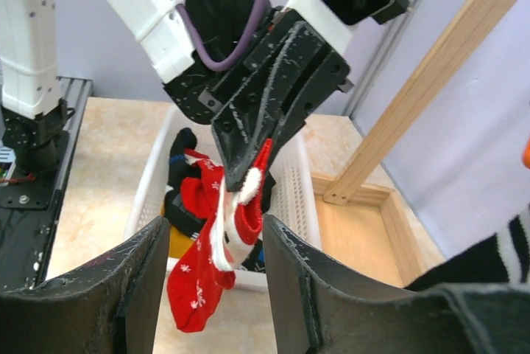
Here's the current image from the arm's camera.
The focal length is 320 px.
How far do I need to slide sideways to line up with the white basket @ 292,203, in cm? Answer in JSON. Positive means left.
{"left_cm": -12.0}
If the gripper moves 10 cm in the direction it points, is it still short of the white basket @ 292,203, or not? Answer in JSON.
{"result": true}
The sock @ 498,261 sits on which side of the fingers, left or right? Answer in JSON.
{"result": "right"}
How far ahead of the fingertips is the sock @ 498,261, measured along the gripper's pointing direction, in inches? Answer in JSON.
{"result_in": 0.3}
